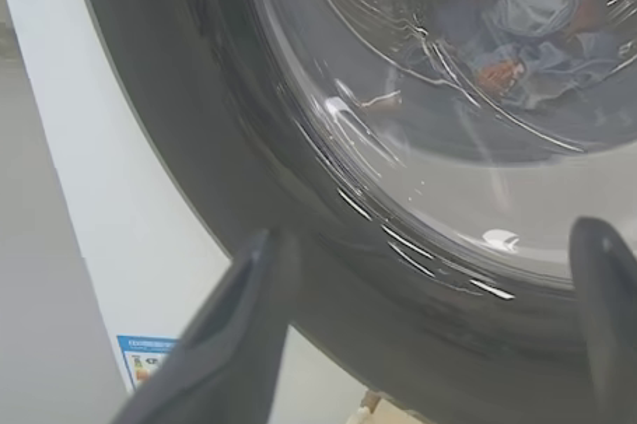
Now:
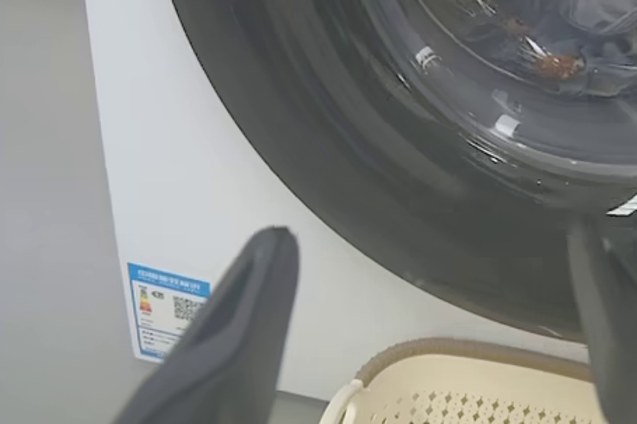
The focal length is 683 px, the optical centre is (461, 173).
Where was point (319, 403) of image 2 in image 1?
out of view
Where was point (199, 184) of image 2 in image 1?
[174, 245]
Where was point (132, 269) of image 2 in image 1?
[122, 340]
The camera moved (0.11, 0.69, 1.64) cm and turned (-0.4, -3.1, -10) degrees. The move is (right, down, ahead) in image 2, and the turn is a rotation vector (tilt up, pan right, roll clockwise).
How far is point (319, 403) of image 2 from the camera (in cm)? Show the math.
Match in image 1: out of view, so can't triangulate
Estimated depth ≈ 61.8 cm
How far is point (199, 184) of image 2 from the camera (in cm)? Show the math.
Match in image 1: (174, 245)
Lens distortion: small
Without the rotation = (174, 245) rotated by (0.4, 3.1, 10) degrees = (209, 192)
Disparity in x = 209 - 199 = 10 px
Pixels from centre = 209 - 461 = -252 px
Depth = (focal length · move right - pixels from centre · move ahead) / disparity = (683 · 0.11 - (-252) · 1.64) / 10 = (75.13 - (-413.28)) / 10 = 488.41 / 10 = 48.8 cm
